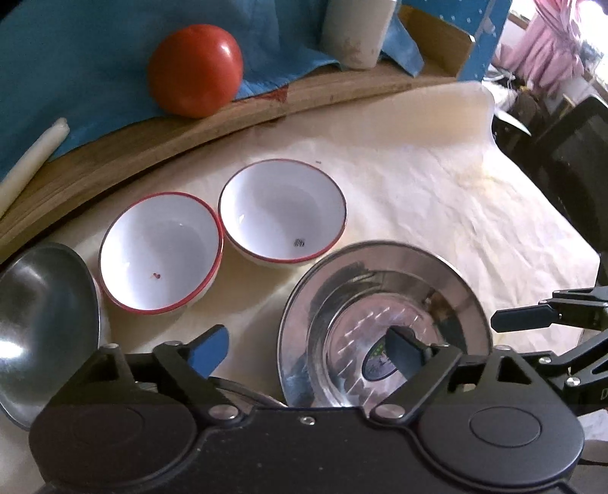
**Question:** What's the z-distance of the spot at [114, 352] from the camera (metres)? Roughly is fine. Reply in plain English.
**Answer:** The spot at [114, 352] sits 0.08m from the camera.

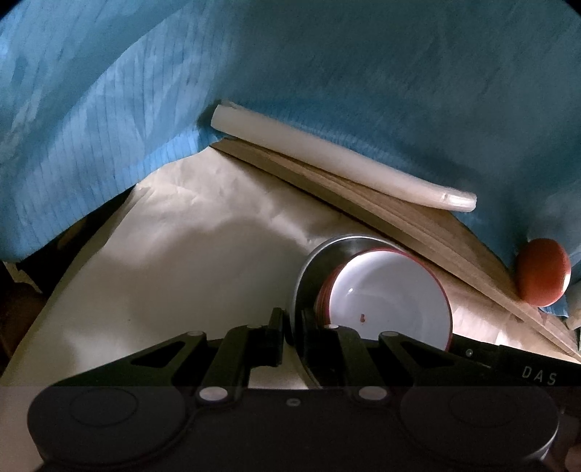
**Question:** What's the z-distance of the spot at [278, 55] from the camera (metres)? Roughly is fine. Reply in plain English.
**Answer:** The spot at [278, 55] sits 0.14m from the camera.

